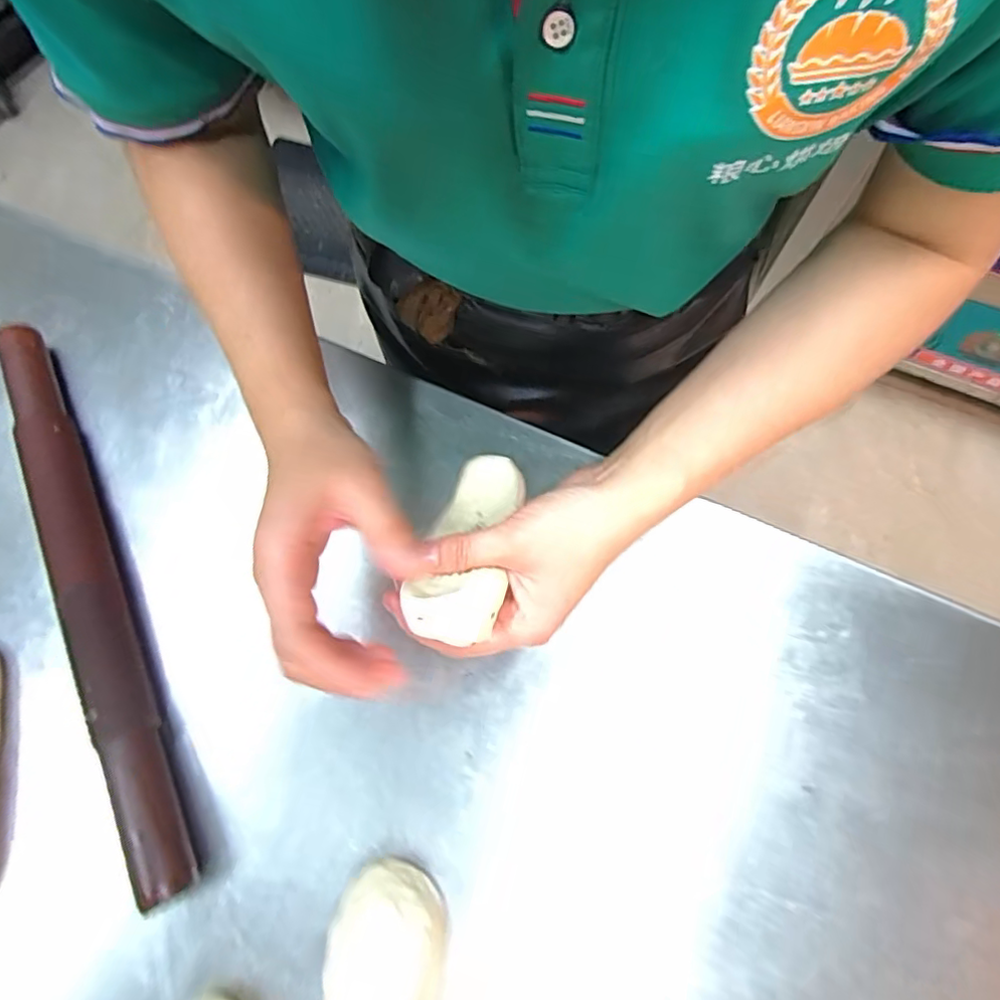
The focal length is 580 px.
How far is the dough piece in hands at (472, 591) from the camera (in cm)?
33.0
